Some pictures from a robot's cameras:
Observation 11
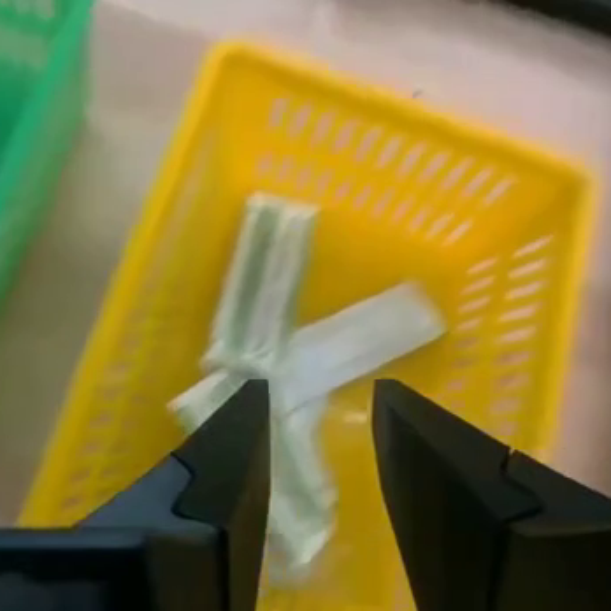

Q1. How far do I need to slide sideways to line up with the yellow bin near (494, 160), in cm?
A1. 5.1 to the right

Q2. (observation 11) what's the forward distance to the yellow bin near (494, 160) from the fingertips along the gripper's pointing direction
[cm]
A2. 7.1

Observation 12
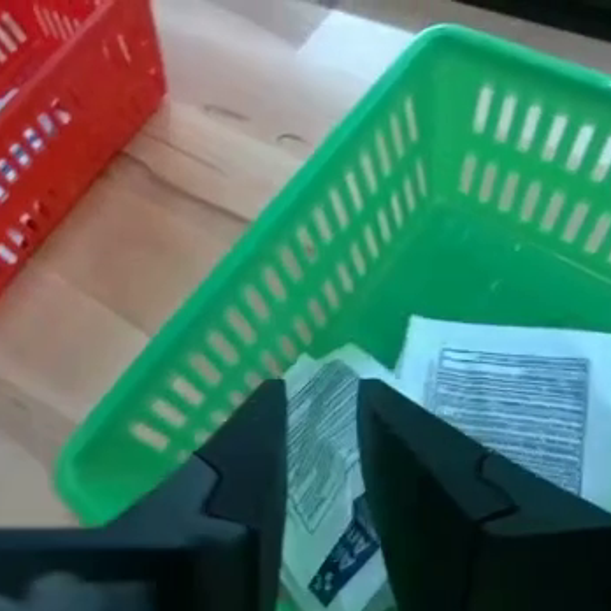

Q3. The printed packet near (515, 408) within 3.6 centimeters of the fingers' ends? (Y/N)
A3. N

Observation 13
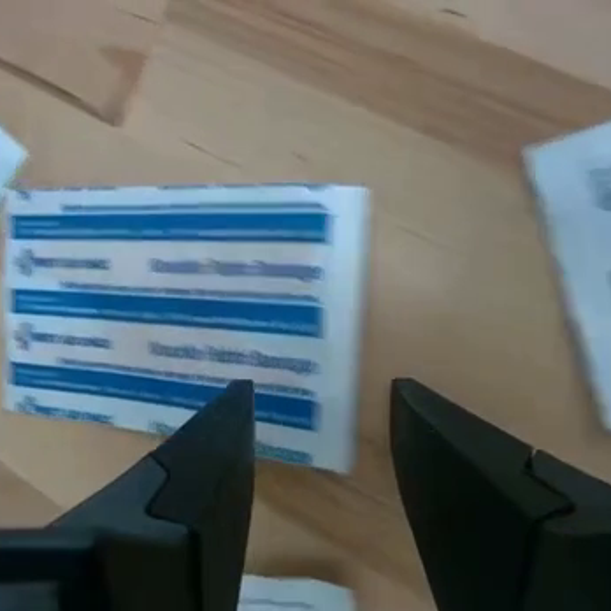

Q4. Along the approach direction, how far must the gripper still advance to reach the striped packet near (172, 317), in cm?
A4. 2.0

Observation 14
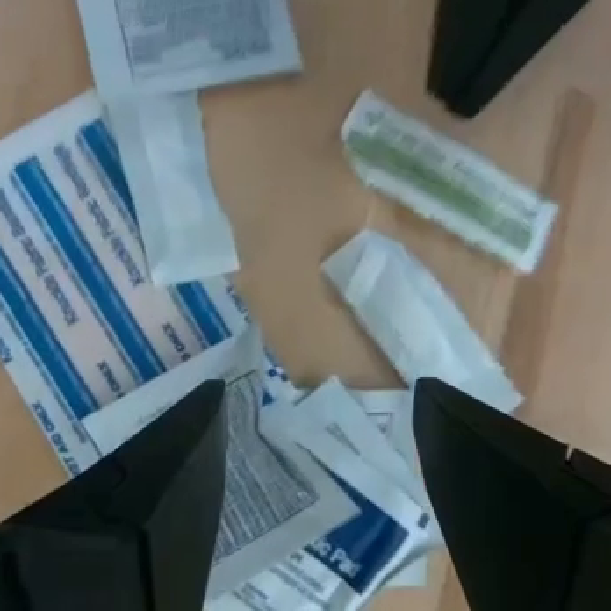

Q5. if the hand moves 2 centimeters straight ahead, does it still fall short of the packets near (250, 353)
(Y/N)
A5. Y

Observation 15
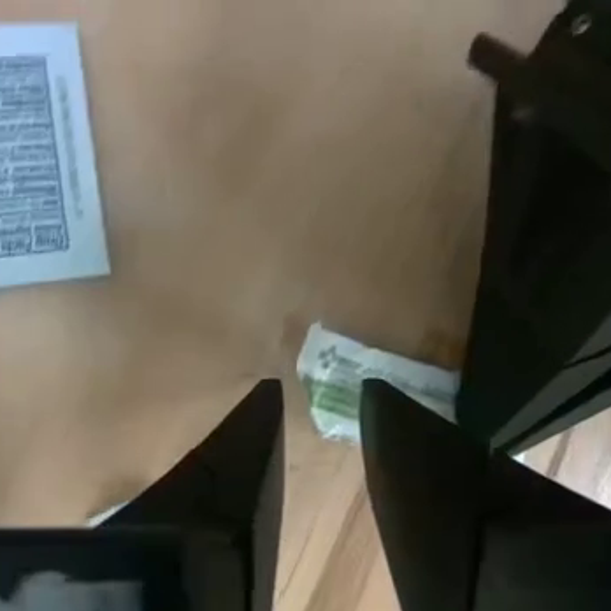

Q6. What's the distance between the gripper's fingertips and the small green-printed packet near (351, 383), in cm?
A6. 1.6

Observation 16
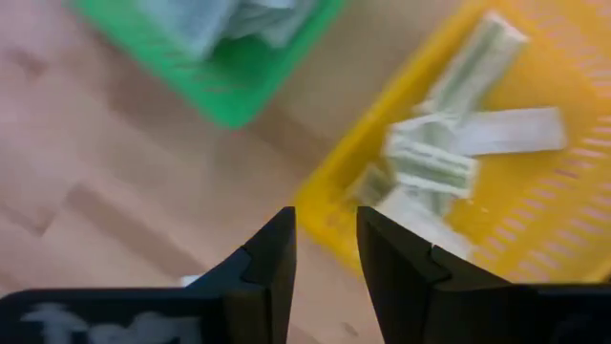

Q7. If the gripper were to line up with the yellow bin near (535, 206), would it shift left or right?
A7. right

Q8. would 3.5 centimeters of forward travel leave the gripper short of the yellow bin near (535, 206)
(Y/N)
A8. Y

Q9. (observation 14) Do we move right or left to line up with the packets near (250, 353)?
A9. left

